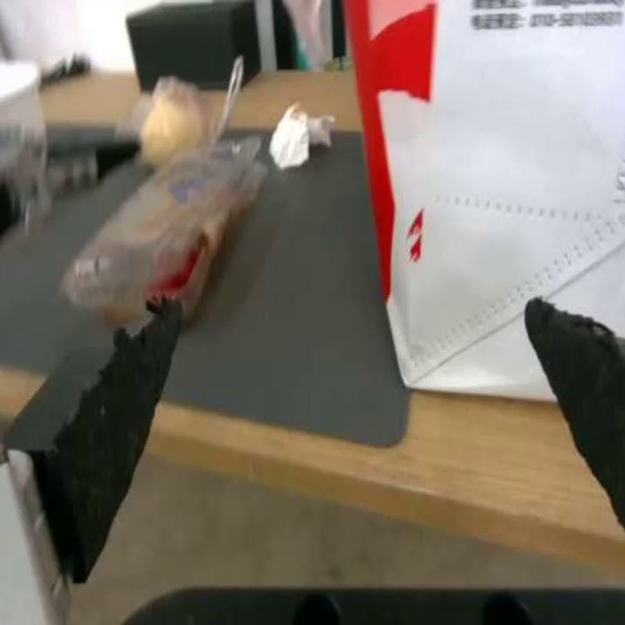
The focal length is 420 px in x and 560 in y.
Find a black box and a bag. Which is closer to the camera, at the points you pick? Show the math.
Black box: pixel (189, 42), depth ≈ 73.1 cm
Bag: pixel (551, 140), depth ≈ 19.5 cm
Depths: 19.5 < 73.1
Closer to the camera: bag
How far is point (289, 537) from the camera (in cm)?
102.4
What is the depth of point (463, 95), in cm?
20.1
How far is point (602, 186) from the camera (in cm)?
19.5
